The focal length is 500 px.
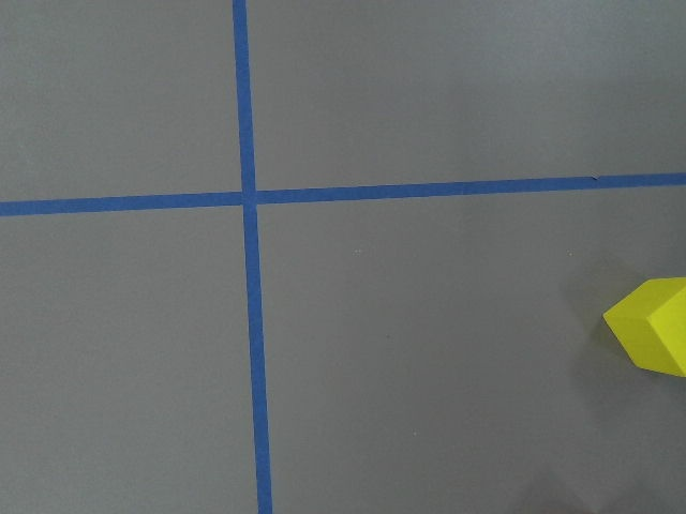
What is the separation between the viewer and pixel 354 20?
379mm

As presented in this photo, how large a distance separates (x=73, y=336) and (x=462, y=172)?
305 mm

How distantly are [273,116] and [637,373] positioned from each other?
33.9 centimetres

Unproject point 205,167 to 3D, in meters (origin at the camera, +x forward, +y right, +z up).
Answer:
(0.362, -0.100, 0.067)

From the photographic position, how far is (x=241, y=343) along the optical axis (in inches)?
14.02

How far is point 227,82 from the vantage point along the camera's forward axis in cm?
36.7

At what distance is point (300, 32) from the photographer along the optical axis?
37.5 centimetres

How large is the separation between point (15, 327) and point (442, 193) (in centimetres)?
31.9

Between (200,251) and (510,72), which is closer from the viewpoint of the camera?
(200,251)

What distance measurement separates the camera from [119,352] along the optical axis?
0.35 m

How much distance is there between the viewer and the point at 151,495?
34.4cm

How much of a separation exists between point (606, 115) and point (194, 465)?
16.05 inches

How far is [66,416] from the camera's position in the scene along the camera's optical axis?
0.34m

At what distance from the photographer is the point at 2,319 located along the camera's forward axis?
34.3cm

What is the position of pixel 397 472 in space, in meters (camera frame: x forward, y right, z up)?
(0.360, 0.039, -0.155)

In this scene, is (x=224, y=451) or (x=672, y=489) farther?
(x=672, y=489)

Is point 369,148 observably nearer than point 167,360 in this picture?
No

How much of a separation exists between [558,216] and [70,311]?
14.39 inches

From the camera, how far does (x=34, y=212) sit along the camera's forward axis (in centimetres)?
34.9

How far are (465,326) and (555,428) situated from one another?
0.338 ft

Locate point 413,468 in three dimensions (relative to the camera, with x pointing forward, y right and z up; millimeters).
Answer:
(361, 51, -152)
